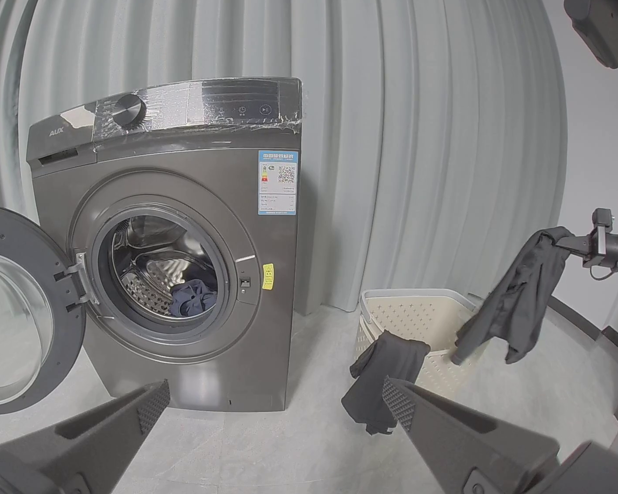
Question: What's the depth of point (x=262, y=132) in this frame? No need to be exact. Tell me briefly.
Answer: Estimated at 35 centimetres.

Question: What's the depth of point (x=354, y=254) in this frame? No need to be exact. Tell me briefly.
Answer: Estimated at 109 centimetres.

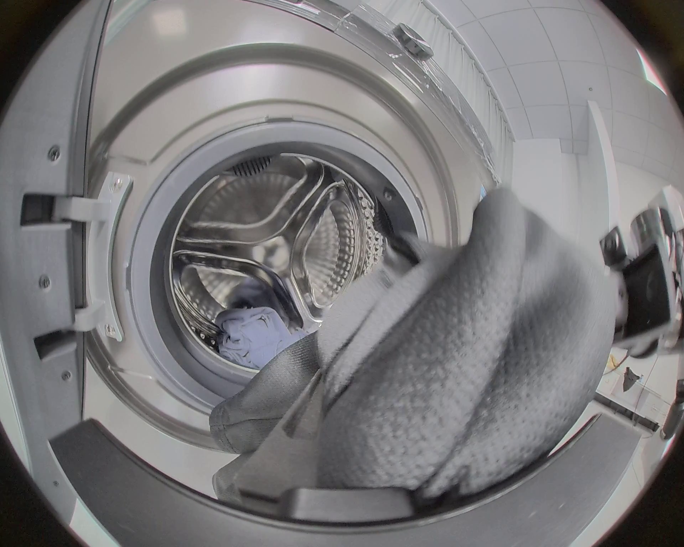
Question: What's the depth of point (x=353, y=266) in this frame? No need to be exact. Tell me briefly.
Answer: Estimated at 54 centimetres.

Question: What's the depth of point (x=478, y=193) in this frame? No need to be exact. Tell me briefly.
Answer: Estimated at 25 centimetres.

